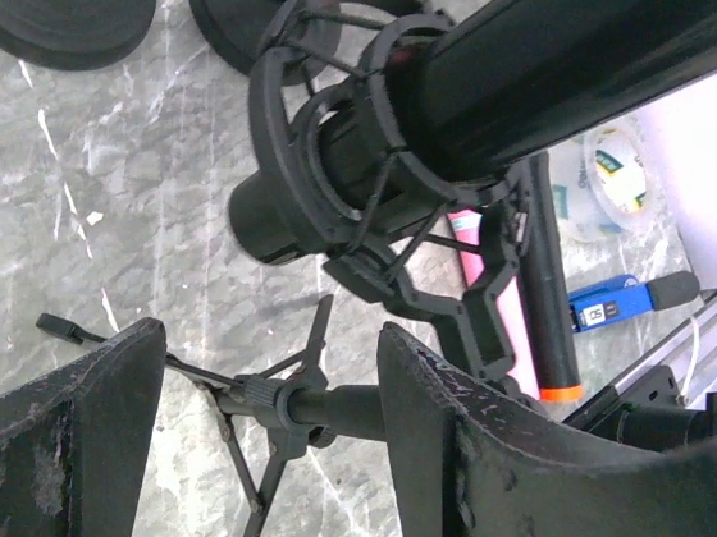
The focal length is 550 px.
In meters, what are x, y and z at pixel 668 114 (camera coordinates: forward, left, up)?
(0.663, -0.348, 0.174)

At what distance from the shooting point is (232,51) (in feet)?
1.098

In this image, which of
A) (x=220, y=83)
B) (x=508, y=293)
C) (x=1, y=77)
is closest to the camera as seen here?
(x=1, y=77)

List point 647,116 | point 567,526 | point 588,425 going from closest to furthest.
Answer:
point 567,526 < point 588,425 < point 647,116

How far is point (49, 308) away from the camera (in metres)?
0.257

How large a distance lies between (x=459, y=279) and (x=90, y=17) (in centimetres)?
30.2

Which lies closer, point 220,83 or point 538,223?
point 220,83

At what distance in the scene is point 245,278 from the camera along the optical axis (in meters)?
0.324

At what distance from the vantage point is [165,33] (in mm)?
319

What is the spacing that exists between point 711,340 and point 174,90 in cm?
62.0

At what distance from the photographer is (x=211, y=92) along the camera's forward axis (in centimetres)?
33.2

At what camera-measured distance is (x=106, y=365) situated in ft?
0.331

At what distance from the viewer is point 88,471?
0.291ft

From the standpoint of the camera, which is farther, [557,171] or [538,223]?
[557,171]

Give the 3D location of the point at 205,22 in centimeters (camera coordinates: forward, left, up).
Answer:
(32.9, 9.4, 15.2)

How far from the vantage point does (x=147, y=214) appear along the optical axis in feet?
0.968

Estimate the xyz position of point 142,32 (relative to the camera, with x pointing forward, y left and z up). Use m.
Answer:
(0.301, 0.123, 0.135)

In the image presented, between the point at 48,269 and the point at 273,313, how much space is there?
129 mm

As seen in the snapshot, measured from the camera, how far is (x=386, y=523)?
354mm

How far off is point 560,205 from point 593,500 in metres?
0.496

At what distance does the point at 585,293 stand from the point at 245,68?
13.88 inches

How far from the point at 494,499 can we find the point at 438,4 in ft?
1.587

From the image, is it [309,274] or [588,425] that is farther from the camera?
[588,425]
